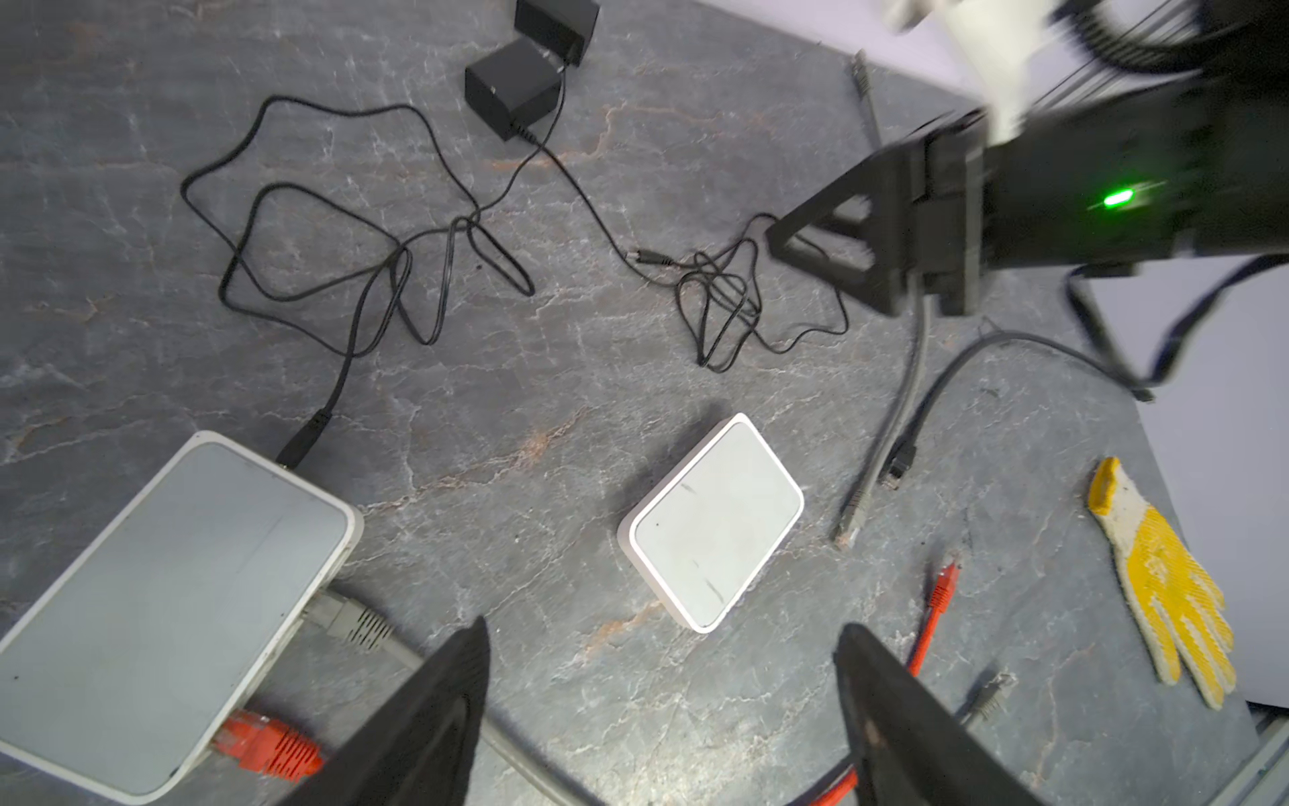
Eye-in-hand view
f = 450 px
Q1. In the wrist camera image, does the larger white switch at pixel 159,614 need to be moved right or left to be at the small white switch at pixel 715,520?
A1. right

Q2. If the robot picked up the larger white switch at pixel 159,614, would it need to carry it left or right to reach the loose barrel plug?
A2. right

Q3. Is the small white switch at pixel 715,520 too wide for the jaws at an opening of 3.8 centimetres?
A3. yes

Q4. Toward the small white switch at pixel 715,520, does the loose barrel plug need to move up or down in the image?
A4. down

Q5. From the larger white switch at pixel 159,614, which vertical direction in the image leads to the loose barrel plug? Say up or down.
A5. up

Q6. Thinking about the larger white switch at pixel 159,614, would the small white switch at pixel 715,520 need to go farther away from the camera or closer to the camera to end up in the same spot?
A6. closer

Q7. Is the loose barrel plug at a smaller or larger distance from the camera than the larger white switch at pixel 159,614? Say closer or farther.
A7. farther

